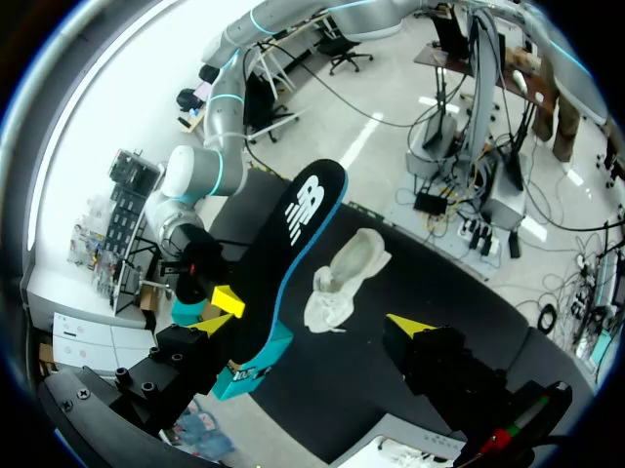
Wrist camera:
How far away does the point at (x=439, y=205) sit from the point where this was shot? Answer in a sentence. The camera is separated from the point at (x=439, y=205) by 3.4 ft.
Of the point at (x=199, y=129) and the point at (x=371, y=163), which lies nearer to the camera? Answer in a sentence. Between the point at (x=199, y=129) and the point at (x=371, y=163), the lens is nearest to the point at (x=371, y=163).
closer to camera: the point at (x=457, y=184) or the point at (x=412, y=115)? Answer in a sentence. Of the point at (x=412, y=115) and the point at (x=457, y=184), the one nearer the lens is the point at (x=457, y=184).
the camera and the point at (x=188, y=85) more than 3.3 ft apart? yes
